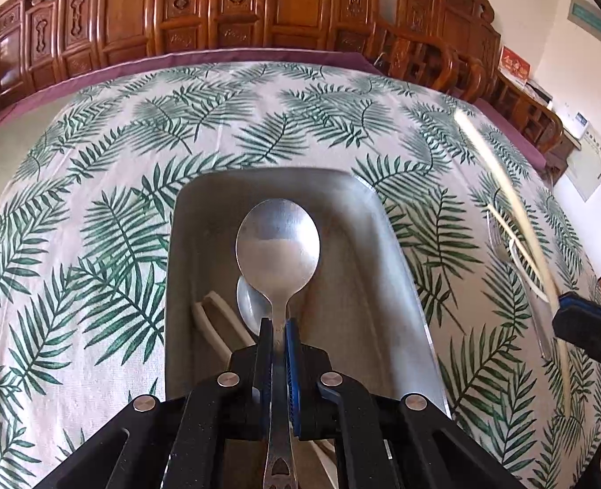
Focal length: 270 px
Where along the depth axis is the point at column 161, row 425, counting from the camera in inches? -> 2.2 inches
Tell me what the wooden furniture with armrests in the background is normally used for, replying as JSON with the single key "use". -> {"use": "sitting on"}
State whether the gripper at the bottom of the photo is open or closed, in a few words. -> Closed on a handle
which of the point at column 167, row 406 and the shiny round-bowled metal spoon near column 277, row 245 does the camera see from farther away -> The shiny round-bowled metal spoon near column 277, row 245
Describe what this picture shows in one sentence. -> A black gripper holds a metal spoon above a grey tray containing more utensils, on a surface covered with a green leaf-patterned cloth.
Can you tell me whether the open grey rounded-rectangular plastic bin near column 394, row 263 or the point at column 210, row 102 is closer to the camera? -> The open grey rounded-rectangular plastic bin near column 394, row 263
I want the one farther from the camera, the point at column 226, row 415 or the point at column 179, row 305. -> The point at column 179, row 305
